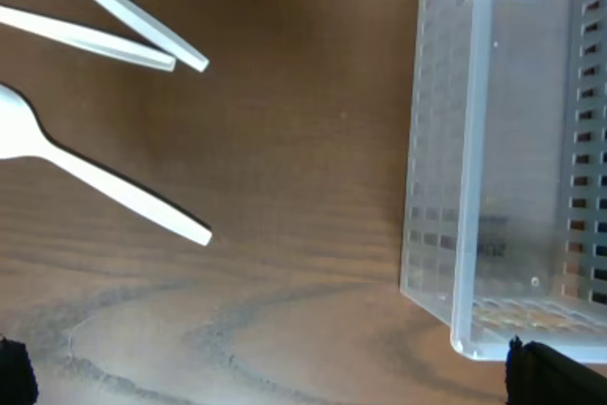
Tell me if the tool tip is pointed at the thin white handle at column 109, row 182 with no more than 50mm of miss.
no

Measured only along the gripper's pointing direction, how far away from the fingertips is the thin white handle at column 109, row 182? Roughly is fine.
about 180mm

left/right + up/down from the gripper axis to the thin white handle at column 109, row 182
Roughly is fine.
left by 85mm and down by 47mm

